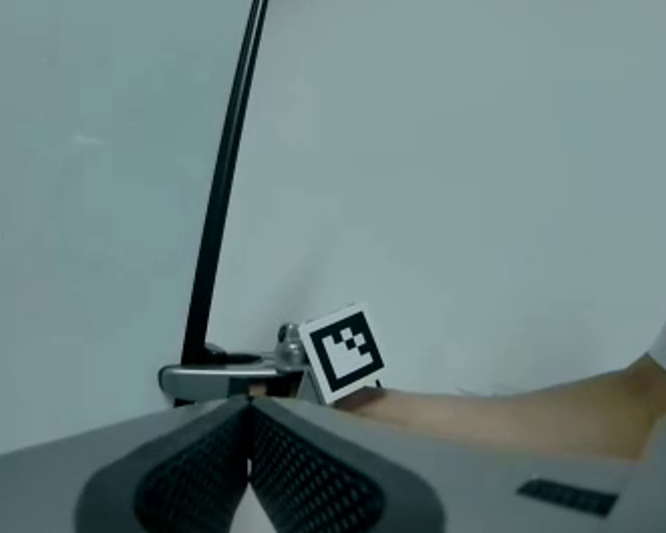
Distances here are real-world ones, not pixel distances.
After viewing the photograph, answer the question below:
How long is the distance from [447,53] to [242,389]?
0.832 metres

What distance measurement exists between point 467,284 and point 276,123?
677mm

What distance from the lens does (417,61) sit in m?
0.690

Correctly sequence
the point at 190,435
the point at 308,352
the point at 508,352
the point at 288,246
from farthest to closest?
the point at 288,246 > the point at 508,352 > the point at 308,352 > the point at 190,435

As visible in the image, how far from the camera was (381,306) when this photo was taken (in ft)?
2.182

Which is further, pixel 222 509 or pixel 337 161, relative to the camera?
pixel 337 161

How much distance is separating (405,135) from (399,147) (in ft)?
0.107

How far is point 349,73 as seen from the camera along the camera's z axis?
2.517ft

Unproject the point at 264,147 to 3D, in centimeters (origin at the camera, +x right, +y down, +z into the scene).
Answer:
(-19.5, -36.1, 85.9)

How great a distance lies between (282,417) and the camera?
0.091 m

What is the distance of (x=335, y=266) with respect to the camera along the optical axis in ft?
2.365

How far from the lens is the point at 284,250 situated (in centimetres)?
78.4

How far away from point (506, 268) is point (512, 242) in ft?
0.166

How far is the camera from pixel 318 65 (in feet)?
2.672

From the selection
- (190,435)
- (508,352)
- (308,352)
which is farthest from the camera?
(508,352)

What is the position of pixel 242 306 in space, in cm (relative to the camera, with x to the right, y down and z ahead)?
(-24.6, 11.5, 81.3)

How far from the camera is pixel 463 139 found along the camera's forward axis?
0.633 metres

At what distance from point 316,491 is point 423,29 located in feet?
3.119

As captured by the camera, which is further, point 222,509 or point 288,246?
point 288,246

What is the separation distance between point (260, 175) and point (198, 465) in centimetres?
86.1

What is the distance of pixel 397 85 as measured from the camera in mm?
707

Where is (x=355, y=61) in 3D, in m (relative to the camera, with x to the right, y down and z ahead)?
(0.089, -0.568, 0.765)

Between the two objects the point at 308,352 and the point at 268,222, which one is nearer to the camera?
the point at 308,352
